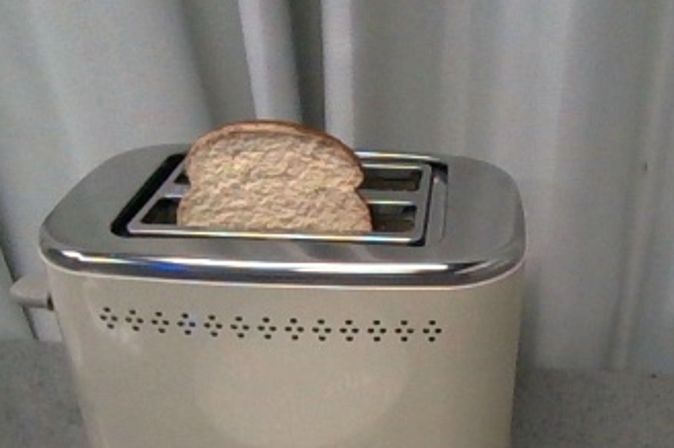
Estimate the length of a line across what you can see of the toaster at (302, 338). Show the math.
True size ≈ 23.3 cm
Opposite edges: (61, 332), (515, 345)
Size in the image = √((515 − 61)² + (345 − 332)²) = 454 px
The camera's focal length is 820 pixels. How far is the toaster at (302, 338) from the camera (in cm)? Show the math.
Distance from the camera = focal length × true size ÷ size in the image = 820 × 23.3 ÷ 454 = 42.1 cm
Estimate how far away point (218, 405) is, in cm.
42.7
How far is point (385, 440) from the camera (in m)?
0.435
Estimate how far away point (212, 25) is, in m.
0.548
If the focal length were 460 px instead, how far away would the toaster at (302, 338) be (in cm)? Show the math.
Distance from the camera = focal length × true size ÷ size in the image = 460 × 23.3 ÷ 454 = 23.6 cm
